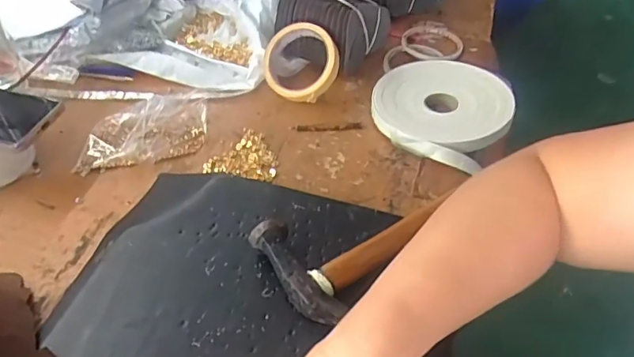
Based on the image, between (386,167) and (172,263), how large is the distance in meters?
0.250

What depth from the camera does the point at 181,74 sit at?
0.650 metres

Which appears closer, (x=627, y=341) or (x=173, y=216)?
(x=173, y=216)

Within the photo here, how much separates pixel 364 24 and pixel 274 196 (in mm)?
279

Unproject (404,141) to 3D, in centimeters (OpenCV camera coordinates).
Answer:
(9.5, -4.0, 55.0)

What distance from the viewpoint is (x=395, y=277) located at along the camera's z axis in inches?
11.98

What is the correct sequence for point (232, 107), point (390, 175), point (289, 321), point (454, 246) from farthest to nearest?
point (232, 107), point (390, 175), point (289, 321), point (454, 246)

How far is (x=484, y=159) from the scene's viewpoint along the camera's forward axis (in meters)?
0.553

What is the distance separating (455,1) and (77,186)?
24.55 inches

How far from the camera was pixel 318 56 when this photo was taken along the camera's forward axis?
662 mm

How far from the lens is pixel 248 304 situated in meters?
0.413

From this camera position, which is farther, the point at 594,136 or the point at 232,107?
the point at 232,107

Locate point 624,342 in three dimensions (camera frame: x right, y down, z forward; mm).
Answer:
(655, 349, 1072)

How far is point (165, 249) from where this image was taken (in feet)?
1.453

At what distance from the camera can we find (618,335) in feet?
3.500

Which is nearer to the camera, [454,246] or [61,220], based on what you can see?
[454,246]

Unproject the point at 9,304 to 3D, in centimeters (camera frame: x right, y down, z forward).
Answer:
(-24.1, 9.9, 39.5)

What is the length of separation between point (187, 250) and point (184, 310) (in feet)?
0.191

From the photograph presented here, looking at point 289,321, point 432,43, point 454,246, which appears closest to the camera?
point 454,246

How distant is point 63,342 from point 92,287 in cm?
4.8

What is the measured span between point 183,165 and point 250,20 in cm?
23.2

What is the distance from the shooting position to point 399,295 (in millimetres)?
292

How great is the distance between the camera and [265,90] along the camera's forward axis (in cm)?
62.0
